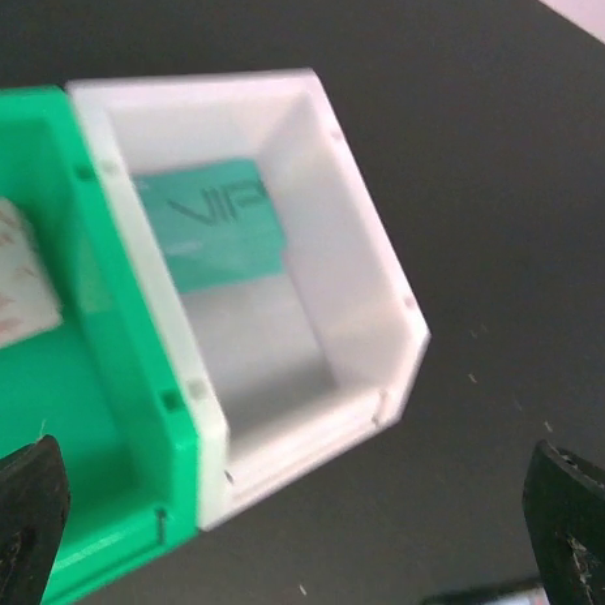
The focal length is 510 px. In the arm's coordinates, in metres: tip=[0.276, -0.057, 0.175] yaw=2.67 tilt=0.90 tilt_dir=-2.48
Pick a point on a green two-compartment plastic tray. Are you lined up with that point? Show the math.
Green two-compartment plastic tray: pixel (71, 397)
Where the gripper would land if it went straight down: (152, 473)
Gap right in the image ~ -0.029 m
Gap up in the image ~ 0.032 m
Image right, in the arm's axes = (cos(yaw), sin(yaw)) = (cos(2.67), sin(2.67)) = (-0.891, 0.454)
Image up, in the arm's axes = (-sin(yaw), cos(yaw)) = (-0.454, -0.891)
Move = gap right * image right + gap up * image up = -0.029 * (-0.891, 0.454) + 0.032 * (-0.454, -0.891) = (0.011, -0.042) m
New position = tip + move = (0.276, -0.057) + (0.011, -0.042) = (0.287, -0.099) m
Length of the move = sqrt(0.011**2 + (-0.042)**2) = 0.043 m
Lined up (within 0.02 m)? 0.043 >= 0.02, so no
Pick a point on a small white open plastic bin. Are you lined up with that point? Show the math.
Small white open plastic bin: pixel (376, 271)
Where the gripper would land if it went straight down: (152, 473)
Gap right in the image ~ 0.094 m
Gap up in the image ~ 0.094 m
Image right, in the arm's axes = (cos(yaw), sin(yaw)) = (cos(2.67), sin(2.67)) = (-0.891, 0.454)
Image up, in the arm's axes = (-sin(yaw), cos(yaw)) = (-0.454, -0.891)
Move = gap right * image right + gap up * image up = 0.094 * (-0.891, 0.454) + 0.094 * (-0.454, -0.891) = (-0.126, -0.041) m
New position = tip + move = (0.276, -0.057) + (-0.126, -0.041) = (0.150, -0.098) m
Length of the move = sqrt((-0.126)**2 + (-0.041)**2) = 0.133 m
Lined up (within 0.02 m)? 0.133 >= 0.02, so no
